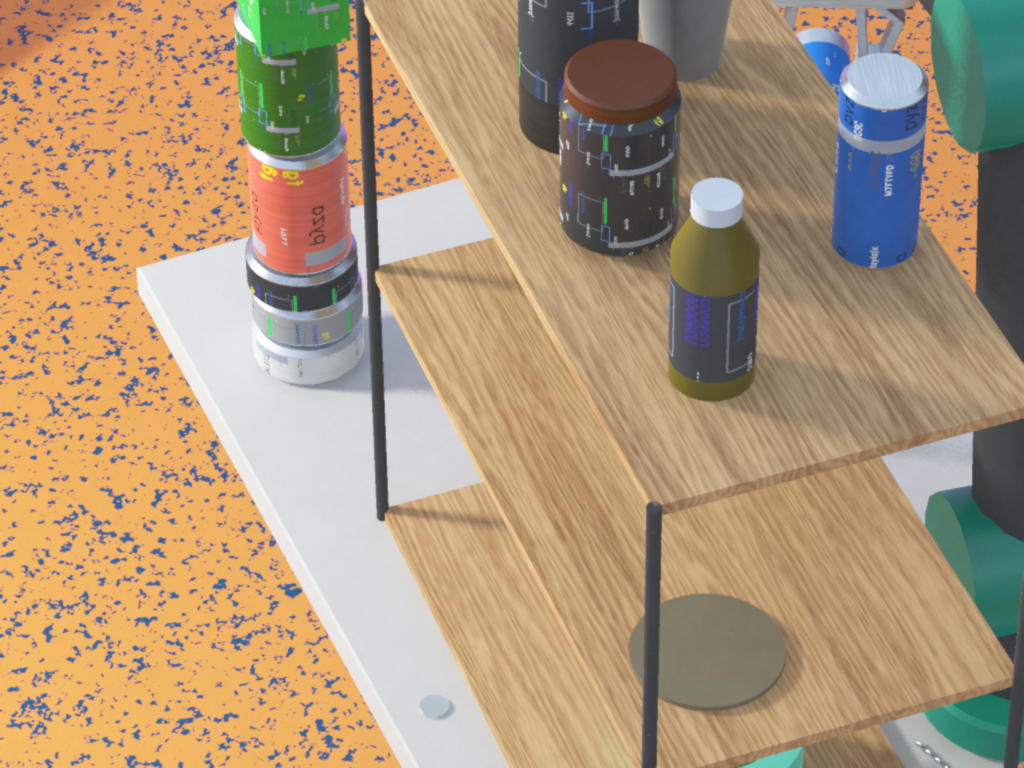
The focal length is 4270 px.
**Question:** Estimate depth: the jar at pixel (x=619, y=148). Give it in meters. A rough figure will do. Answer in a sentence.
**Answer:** The jar at pixel (x=619, y=148) has a depth from the camera of 2.6 metres.

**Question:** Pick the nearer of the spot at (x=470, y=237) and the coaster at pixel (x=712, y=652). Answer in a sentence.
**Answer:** Comparing the spot at (x=470, y=237) with the coaster at pixel (x=712, y=652), the nearer to the camera is the coaster at pixel (x=712, y=652).

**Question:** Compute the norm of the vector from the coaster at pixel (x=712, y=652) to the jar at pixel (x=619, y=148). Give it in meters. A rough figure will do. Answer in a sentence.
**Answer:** As the crow flies, the coaster at pixel (x=712, y=652) to the jar at pixel (x=619, y=148) is 0.3 metres.

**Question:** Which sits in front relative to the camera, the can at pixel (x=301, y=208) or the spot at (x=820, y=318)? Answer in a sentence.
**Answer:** Looking at the can at pixel (x=301, y=208) and the spot at (x=820, y=318), the camera sits closer to the spot at (x=820, y=318).

